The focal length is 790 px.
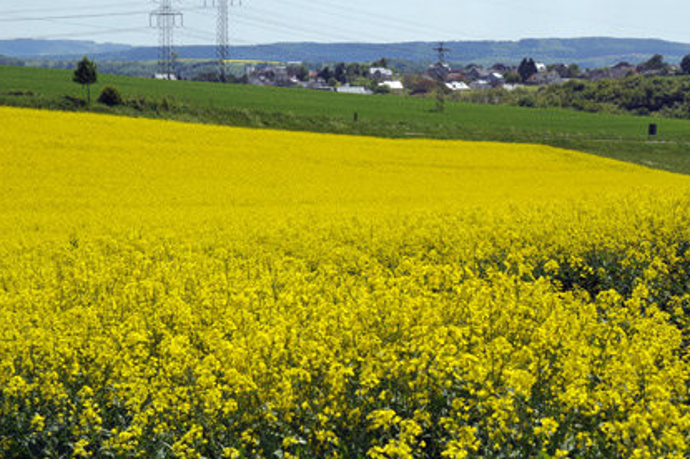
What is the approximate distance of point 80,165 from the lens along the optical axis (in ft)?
82.4

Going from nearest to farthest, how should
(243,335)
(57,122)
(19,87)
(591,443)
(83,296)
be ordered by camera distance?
(591,443) → (243,335) → (83,296) → (57,122) → (19,87)

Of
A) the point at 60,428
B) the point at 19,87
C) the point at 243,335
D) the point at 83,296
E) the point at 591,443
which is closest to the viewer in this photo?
the point at 591,443

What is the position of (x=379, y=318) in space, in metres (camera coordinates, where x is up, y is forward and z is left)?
(-0.79, 7.10, -0.31)

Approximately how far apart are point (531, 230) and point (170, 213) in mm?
8317

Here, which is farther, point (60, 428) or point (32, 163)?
point (32, 163)

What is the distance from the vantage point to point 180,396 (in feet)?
17.9

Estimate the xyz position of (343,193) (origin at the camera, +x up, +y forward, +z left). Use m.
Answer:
(1.07, 23.63, 0.05)

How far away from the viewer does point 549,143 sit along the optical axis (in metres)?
45.6

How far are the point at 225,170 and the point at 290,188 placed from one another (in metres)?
3.56

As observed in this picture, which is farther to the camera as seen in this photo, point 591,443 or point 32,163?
point 32,163

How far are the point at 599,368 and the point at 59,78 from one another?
237ft

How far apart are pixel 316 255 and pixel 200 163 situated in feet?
51.2

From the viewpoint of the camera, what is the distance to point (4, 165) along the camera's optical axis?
78.7ft

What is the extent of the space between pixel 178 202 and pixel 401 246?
9100mm

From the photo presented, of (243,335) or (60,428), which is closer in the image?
(60,428)

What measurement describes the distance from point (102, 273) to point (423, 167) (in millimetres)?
22210

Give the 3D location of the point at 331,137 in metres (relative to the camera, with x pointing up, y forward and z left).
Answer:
(4.39, 37.49, 0.64)

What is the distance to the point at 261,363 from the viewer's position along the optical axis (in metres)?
5.68

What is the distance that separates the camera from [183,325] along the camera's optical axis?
7.65 meters

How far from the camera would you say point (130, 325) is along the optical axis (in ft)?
24.2

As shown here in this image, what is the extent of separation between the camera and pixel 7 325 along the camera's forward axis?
7.54 metres

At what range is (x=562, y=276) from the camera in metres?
12.7
